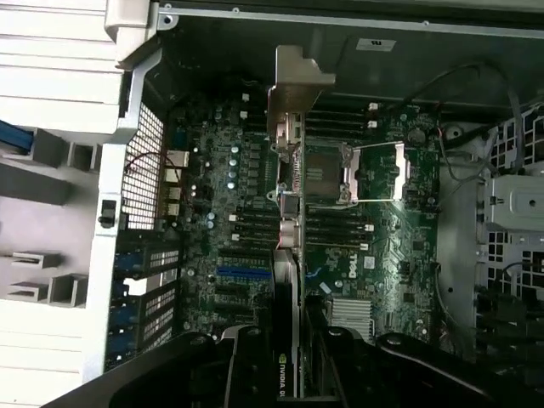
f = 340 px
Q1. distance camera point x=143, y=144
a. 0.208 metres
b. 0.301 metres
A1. b

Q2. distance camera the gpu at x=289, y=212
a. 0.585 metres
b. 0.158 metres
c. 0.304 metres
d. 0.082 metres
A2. b

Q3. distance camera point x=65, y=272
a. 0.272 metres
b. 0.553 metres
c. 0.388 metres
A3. c

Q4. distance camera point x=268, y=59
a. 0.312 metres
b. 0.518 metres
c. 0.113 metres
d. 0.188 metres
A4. a

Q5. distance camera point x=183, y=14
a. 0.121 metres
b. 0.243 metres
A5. b

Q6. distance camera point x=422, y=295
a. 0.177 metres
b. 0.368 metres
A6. b

